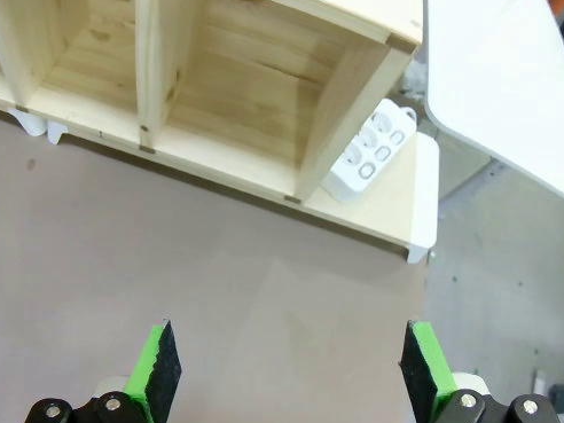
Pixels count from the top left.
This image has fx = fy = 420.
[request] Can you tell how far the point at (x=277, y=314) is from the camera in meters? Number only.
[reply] 0.513
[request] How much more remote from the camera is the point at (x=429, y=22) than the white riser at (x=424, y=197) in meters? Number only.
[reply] 0.323
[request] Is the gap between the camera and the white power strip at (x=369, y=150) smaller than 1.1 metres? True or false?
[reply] true
